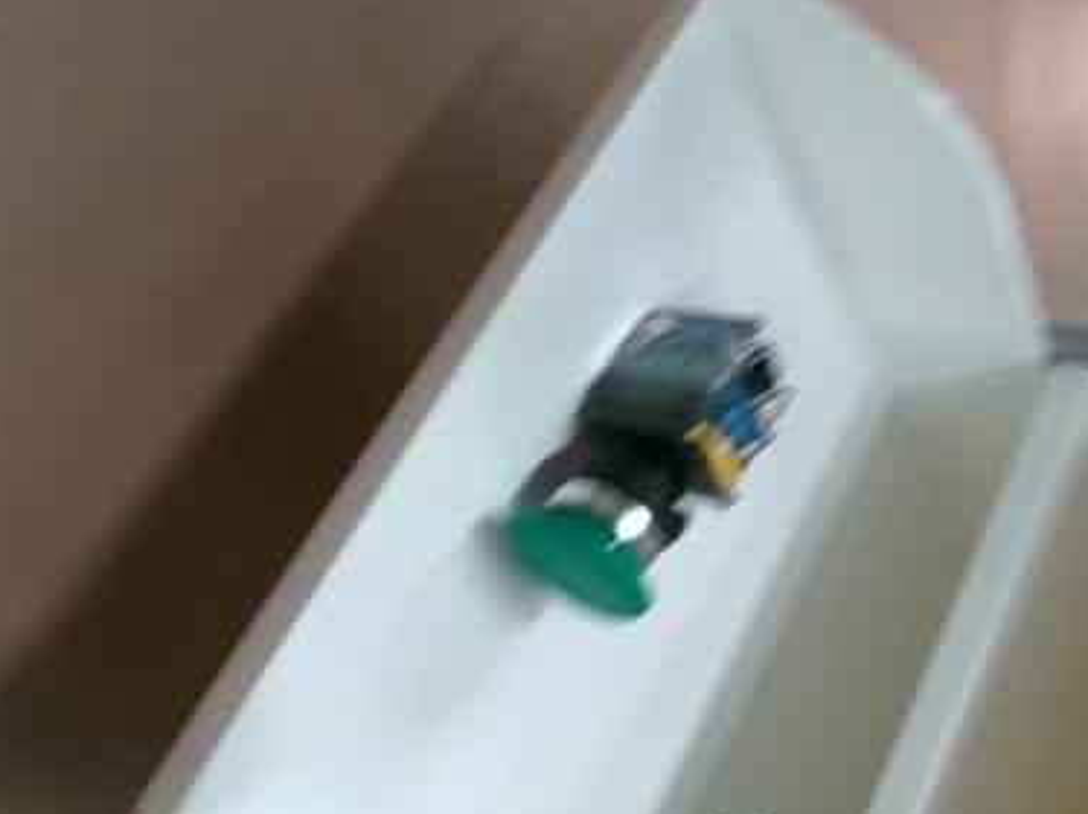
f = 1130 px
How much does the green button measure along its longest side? 39 mm
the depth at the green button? 270 mm
